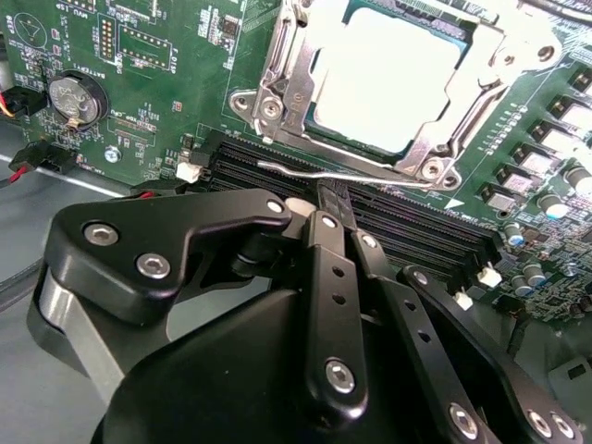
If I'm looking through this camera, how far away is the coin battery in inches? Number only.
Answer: 5.9
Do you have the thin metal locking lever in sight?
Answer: Yep.
